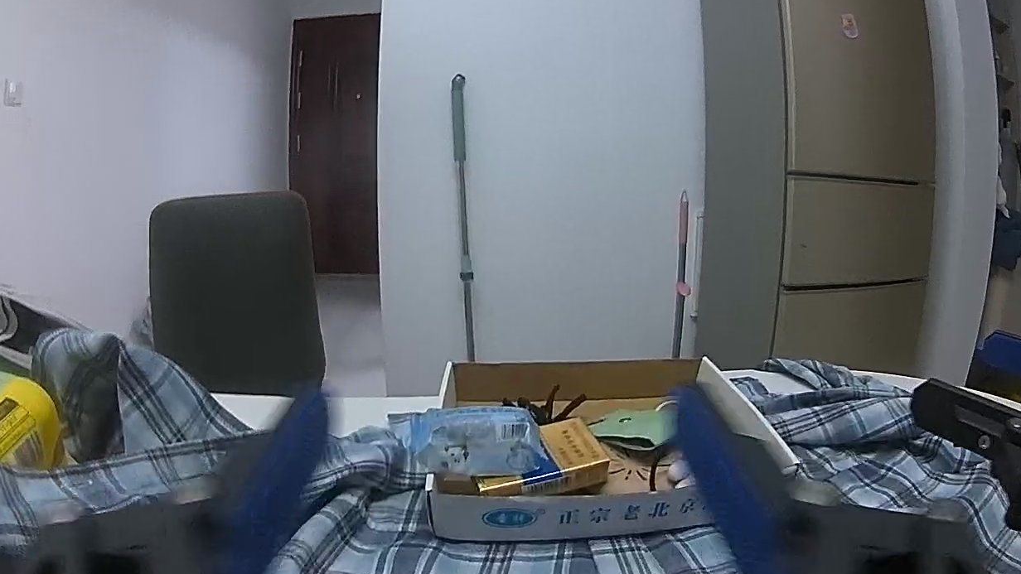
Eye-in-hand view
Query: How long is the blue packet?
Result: 3.3 in
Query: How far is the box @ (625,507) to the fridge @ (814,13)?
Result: 43.2 in
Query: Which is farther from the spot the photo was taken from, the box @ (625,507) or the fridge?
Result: the fridge
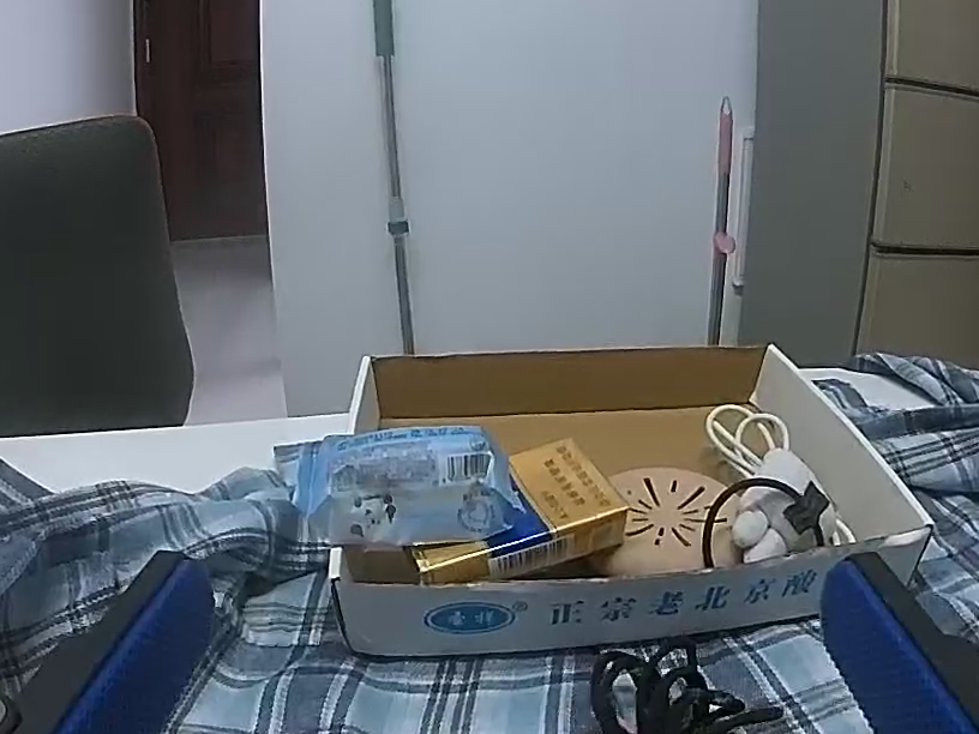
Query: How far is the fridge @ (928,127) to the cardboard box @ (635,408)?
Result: 31.7 in
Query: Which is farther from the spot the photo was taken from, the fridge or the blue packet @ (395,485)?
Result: the fridge
